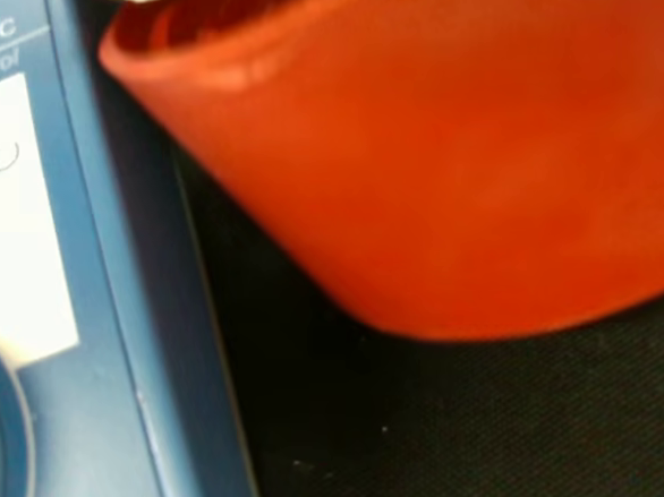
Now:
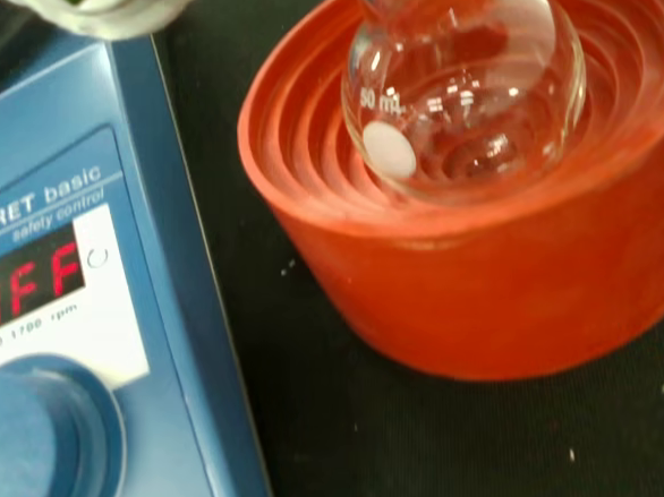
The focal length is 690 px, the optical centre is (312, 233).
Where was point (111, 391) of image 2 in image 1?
[13, 370]
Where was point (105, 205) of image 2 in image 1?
[20, 75]
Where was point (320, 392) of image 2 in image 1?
[331, 374]
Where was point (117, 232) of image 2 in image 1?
[36, 117]
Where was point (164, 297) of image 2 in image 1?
[108, 220]
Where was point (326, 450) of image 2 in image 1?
[343, 460]
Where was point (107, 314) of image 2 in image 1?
[12, 243]
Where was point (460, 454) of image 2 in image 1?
[551, 480]
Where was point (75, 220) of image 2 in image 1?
out of view
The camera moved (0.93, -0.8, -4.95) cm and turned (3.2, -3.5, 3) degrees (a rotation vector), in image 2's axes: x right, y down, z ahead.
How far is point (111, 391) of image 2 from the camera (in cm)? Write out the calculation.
Same point in image 1: (13, 370)
Lens distortion: small
With the camera's turn undone = (13, 370) rotated by (-3.2, 3.5, -3) degrees = (67, 421)
Shift in x = 67 - 111 = -44 px
Pixels from centre = 67 - 312 = -245 px
Depth = (focal length * move right - pixels from centre * move ahead) / shift = (690 * 0.93 - (-245) * (-4.95)) / (-44) = (641.7 - 1212.75) / (-44) = -571.05 / (-44) = 13.0 cm
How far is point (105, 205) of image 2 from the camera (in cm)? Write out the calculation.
Same point in image 1: (20, 75)
Lens distortion: small
With the camera's turn undone = (20, 75) rotated by (-3.2, 3.5, -3) degrees = (65, 132)
Shift in y = 132 - 205 = -73 px
Pixels from centre = 132 - 233 = -101 px
Depth = (focal length * move down - pixels from centre * move ahead) / shift = (690 * (-0.8) - (-101) * (-4.95)) / (-73) = (-552 - 499.95) / (-73) = -1051.95 / (-73) = 14.4 cm
